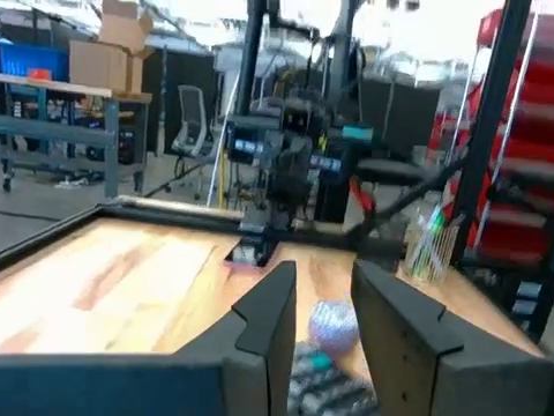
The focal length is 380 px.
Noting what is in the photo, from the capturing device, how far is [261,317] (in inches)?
2.77

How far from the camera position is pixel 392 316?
74 mm

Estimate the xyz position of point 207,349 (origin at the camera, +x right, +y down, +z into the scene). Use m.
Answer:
(-0.011, 0.023, 0.060)

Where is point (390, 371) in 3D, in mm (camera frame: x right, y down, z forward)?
(24, 34, 76)

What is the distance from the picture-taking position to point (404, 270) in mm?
705

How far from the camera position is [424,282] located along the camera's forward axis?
0.674m

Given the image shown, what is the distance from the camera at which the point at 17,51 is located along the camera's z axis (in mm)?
2635

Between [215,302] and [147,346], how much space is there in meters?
0.124

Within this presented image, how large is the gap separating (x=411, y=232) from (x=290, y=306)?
667mm

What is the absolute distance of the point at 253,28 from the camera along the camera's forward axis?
1.213 metres

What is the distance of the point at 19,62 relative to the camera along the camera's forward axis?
265.0 cm

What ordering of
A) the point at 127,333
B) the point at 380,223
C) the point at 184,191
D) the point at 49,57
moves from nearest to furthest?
the point at 127,333 < the point at 380,223 < the point at 49,57 < the point at 184,191

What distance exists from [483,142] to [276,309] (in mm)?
756

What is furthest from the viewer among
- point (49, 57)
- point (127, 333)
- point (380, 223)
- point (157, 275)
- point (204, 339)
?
point (49, 57)

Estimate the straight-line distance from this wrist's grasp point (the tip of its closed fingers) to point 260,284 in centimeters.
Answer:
2.8

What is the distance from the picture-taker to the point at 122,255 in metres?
0.620

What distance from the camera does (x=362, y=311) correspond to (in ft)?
0.307

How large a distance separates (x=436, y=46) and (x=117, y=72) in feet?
10.974

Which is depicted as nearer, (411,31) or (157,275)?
(157,275)

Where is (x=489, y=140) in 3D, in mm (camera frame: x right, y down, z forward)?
(408, -129, 698)

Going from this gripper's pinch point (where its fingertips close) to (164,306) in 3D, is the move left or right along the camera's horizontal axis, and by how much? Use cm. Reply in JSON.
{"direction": "left", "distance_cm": 16.0}

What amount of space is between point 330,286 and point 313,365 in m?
0.242

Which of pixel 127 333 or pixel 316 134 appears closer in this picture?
pixel 127 333

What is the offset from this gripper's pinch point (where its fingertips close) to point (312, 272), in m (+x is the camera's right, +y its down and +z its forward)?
(0.048, 0.092, 0.546)

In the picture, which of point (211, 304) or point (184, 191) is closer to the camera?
point (211, 304)

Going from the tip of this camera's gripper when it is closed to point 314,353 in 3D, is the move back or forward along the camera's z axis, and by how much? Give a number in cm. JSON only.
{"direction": "forward", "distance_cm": 28.8}

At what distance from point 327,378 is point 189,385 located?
353 mm
